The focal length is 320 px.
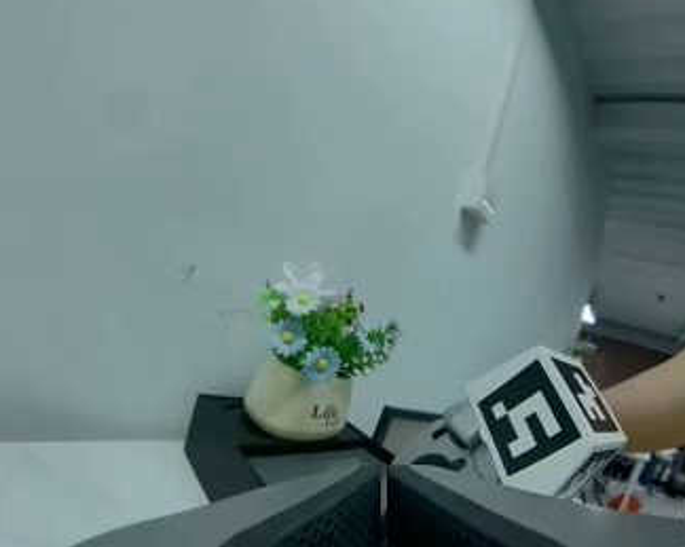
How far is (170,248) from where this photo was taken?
1.136ft

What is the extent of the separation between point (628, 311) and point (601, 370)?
103.2 centimetres

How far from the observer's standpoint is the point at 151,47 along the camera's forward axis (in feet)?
0.97

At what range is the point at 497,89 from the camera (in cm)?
71.6

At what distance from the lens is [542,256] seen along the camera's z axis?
1.07m

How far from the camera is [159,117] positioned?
1.042ft

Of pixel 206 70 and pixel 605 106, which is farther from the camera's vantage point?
pixel 605 106

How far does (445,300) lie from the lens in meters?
0.70

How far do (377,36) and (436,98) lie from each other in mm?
174

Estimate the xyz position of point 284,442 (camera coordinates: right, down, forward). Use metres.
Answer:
(-0.066, 0.182, 0.316)

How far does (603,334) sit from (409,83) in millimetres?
5067

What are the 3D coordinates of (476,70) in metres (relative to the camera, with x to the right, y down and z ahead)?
(0.299, -0.481, 0.651)

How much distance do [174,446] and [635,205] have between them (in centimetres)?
295.7

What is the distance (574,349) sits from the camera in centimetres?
165.8

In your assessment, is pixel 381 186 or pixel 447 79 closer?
pixel 381 186

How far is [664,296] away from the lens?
2744 mm

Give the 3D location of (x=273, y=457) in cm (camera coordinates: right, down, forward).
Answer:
(-7.7, 19.5, 30.6)

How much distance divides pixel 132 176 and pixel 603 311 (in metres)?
5.42

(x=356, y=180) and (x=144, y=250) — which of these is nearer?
(x=144, y=250)

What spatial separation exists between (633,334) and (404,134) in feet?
16.91

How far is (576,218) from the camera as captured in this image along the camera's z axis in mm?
1326

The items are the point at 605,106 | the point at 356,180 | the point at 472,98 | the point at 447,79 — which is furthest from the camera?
the point at 605,106

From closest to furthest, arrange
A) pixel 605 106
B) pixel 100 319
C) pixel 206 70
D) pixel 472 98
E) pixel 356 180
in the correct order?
pixel 100 319 < pixel 206 70 < pixel 356 180 < pixel 472 98 < pixel 605 106
